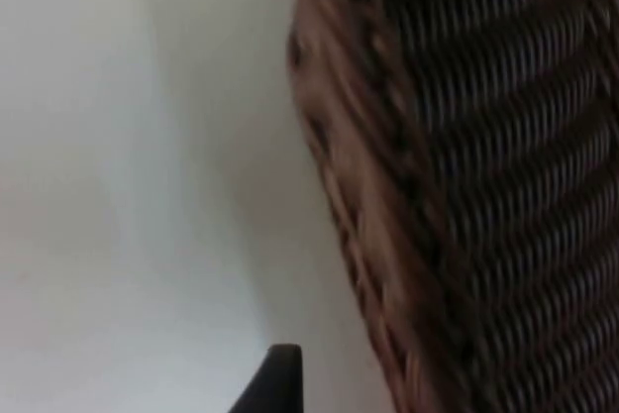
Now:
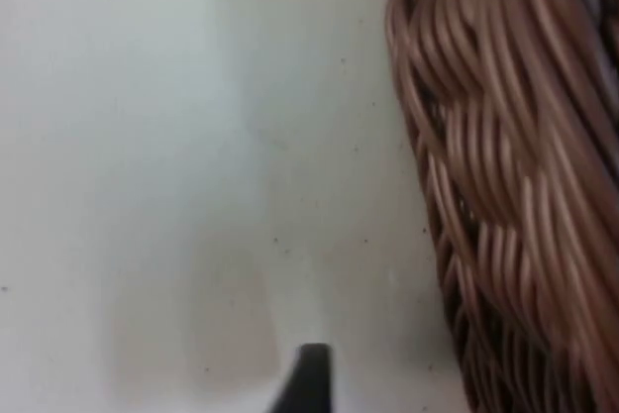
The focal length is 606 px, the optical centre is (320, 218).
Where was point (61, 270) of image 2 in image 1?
[68, 263]
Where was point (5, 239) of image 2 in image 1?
[29, 242]
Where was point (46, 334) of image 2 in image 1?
[60, 307]
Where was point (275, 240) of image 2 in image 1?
[222, 234]
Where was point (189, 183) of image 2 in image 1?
[155, 197]
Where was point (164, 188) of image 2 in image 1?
[138, 202]
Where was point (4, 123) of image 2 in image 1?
[24, 163]
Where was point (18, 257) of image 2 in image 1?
[38, 254]
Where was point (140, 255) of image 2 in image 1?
[123, 249]
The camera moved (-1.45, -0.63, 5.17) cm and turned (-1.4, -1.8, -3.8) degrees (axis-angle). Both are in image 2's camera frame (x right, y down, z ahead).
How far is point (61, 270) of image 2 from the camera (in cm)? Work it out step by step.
Match in image 1: (68, 263)
Lens distortion: small
Corrected for the turn = (68, 263) rotated by (1.4, 1.8, 3.8) degrees = (88, 232)
Parallax in y = 232 - 270 = -38 px
Pixels from centre = 232 - 218 = 14 px
Depth = (focal length * move down - pixels from centre * move ahead) / parallax = (606 * (-0.63) - 14 * 5.17) / (-38) = (-381.78 - 72.38) / (-38) = -454.16 / (-38) = 12.0 cm
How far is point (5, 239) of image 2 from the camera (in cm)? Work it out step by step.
Match in image 1: (29, 242)
Lens distortion: small
Corrected for the turn = (29, 242) rotated by (1.4, 1.8, 3.8) degrees = (52, 209)
Parallax in x = 52 - 5 = 47 px
Pixels from centre = 52 - 320 = -268 px
Depth = (focal length * move right - pixels from centre * move ahead) / parallax = (606 * (-1.45) - (-268) * 5.17) / 47 = (-878.7 - (-1385.56)) / 47 = 506.86 / 47 = 10.8 cm
